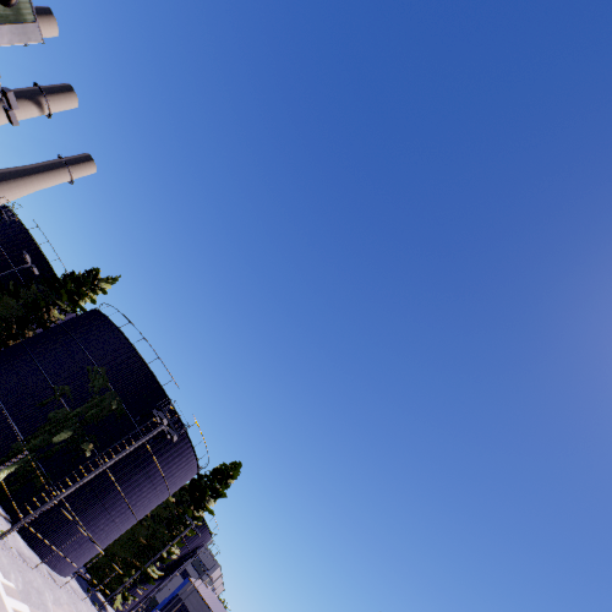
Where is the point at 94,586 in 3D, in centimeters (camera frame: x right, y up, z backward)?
(-2090, -2769, -3550)

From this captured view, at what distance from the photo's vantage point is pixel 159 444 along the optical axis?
2889 centimetres

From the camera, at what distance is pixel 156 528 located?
122ft

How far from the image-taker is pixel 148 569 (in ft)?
121

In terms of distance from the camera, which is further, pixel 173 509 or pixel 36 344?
pixel 173 509

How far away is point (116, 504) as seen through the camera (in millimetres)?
27264

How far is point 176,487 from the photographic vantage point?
32789 millimetres

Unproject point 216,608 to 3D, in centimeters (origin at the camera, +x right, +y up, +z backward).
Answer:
(-1594, -5294, -6415)

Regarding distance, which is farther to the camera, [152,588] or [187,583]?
[187,583]

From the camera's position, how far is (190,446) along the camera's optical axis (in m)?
31.0

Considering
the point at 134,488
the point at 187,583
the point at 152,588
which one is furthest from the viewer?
the point at 187,583

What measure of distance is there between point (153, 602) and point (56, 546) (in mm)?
56027

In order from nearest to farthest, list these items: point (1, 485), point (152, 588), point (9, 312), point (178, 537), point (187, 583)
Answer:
point (1, 485), point (9, 312), point (178, 537), point (152, 588), point (187, 583)

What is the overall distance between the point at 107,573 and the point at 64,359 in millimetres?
21117

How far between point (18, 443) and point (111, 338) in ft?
31.0

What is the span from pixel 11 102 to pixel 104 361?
60.1 feet

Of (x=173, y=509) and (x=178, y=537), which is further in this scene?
(x=173, y=509)

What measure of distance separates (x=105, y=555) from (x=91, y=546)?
373 inches

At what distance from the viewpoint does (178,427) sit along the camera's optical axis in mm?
29824

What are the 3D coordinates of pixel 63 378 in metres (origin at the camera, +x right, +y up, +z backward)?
(-17.66, -5.31, -26.81)

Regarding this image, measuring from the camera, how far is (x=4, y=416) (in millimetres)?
24226

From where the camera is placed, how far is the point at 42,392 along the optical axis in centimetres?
2585

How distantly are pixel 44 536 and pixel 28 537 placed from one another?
0.94 metres
